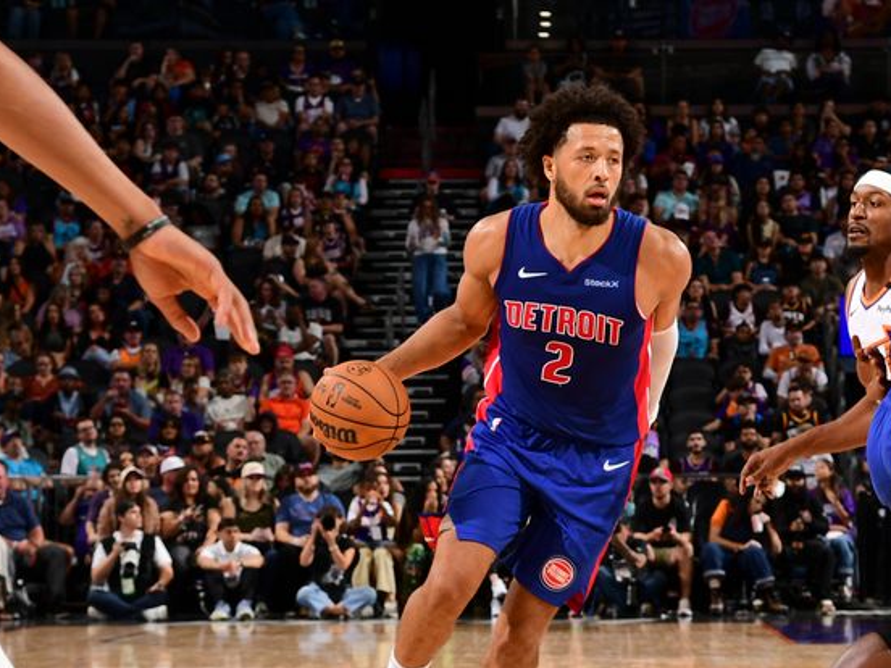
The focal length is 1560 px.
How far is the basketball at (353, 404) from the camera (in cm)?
465.6
